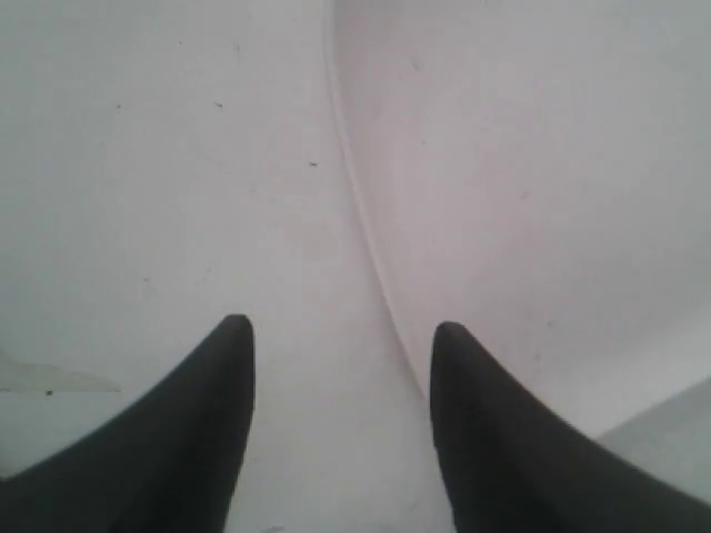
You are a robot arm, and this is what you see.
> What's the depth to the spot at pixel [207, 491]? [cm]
Approximately 6.9 centimeters
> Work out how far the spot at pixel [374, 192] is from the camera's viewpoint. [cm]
Approximately 22.6 centimeters
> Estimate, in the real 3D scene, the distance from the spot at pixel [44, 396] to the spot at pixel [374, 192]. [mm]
Approximately 149 millimeters
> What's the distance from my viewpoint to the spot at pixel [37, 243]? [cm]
Approximately 19.7 centimeters
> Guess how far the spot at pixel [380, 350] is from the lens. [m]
Approximately 0.240 meters
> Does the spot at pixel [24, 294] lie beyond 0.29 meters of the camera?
No
